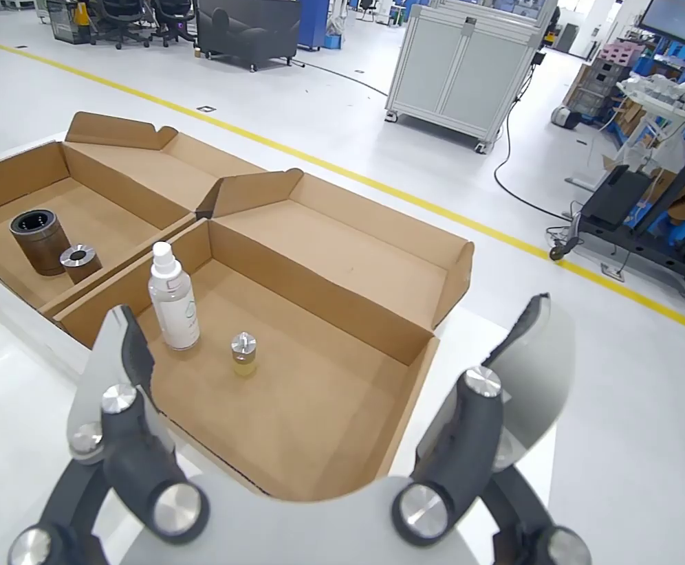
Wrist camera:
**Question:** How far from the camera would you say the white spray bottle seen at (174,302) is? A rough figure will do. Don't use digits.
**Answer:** Thirty-one centimetres.

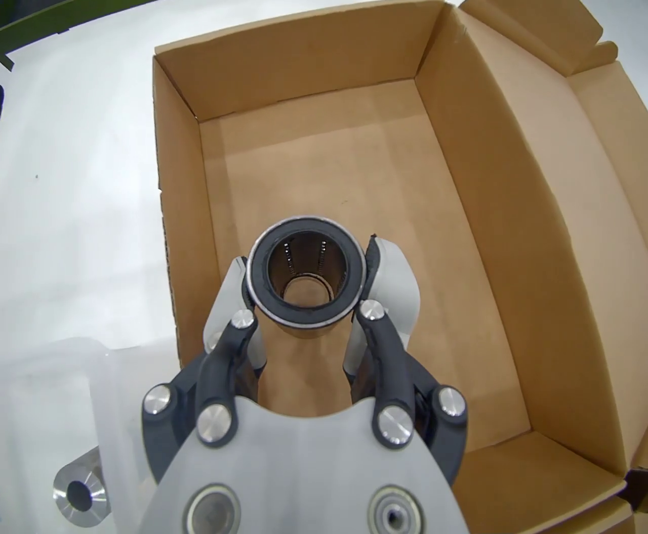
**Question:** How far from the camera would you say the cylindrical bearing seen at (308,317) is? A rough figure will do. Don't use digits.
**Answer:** Ten centimetres.

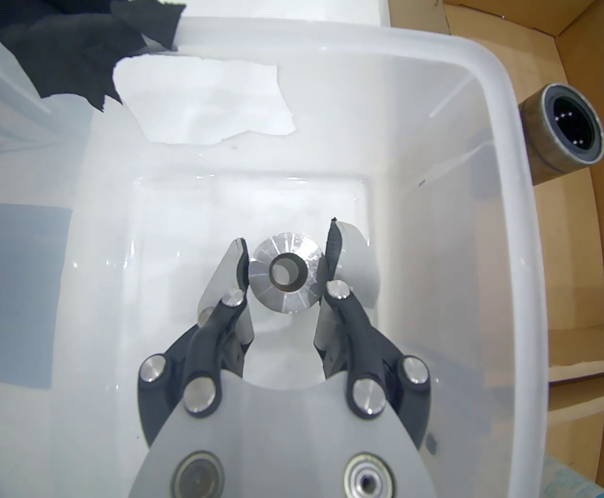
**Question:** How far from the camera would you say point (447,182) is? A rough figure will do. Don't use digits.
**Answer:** Nine centimetres.

